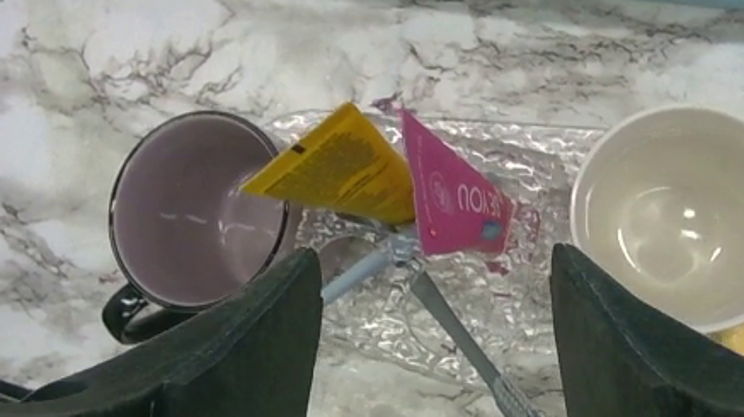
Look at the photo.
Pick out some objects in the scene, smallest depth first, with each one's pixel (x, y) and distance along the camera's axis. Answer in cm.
1. pink packet: [457, 208]; 23.2 cm
2. yellow packet: [344, 164]; 23.7 cm
3. dark gray mug: [184, 239]; 34.2 cm
4. clear plastic packaging: [503, 300]; 34.5 cm

